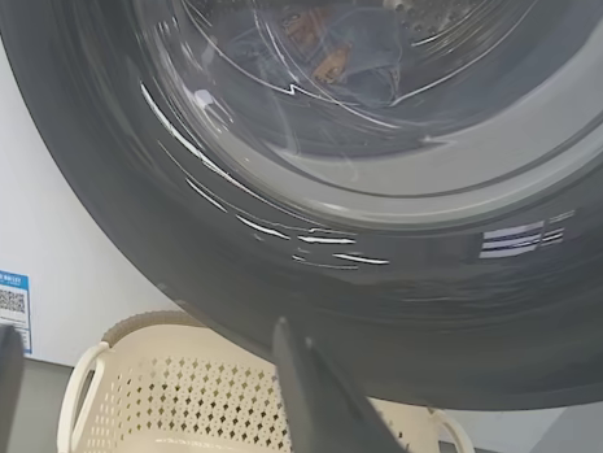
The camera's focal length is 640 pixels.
I'd like the distance from the camera to point x=525, y=425. Approximately 0.620 m.
Estimate the distance from the camera to point x=151, y=314. Maybe 0.511 m.
how far point x=151, y=314 from point x=160, y=143 About 0.162 m, straight-line.
